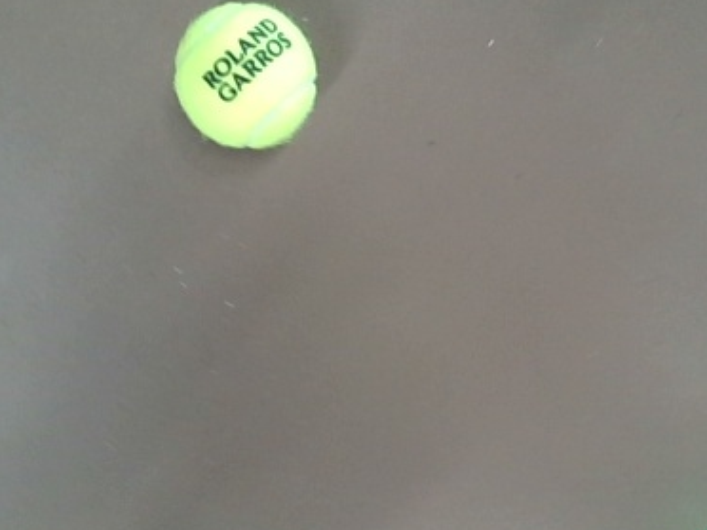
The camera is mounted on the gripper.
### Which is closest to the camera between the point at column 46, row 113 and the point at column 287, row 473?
point at column 46, row 113

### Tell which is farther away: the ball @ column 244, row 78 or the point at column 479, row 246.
point at column 479, row 246

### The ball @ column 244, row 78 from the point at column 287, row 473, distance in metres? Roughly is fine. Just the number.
0.27

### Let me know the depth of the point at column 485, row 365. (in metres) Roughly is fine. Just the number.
0.49

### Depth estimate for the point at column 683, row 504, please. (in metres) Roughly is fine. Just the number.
0.56

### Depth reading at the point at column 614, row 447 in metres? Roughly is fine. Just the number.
0.53

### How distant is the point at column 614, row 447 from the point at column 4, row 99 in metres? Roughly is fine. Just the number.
0.45

